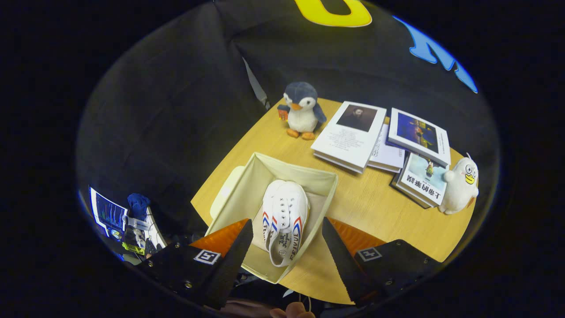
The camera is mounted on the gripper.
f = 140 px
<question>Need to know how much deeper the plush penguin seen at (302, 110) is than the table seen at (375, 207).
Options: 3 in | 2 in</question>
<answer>3 in</answer>
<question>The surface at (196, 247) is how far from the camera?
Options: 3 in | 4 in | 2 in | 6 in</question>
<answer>3 in</answer>
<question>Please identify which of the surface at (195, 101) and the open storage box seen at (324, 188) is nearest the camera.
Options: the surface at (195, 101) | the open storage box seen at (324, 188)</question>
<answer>the open storage box seen at (324, 188)</answer>
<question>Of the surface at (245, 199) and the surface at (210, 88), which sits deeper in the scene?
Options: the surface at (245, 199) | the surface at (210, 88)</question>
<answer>the surface at (210, 88)</answer>
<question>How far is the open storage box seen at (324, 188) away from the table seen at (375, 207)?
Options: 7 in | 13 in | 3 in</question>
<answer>7 in</answer>
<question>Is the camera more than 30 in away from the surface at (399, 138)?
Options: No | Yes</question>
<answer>No</answer>
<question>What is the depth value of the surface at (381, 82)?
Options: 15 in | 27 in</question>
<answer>15 in</answer>
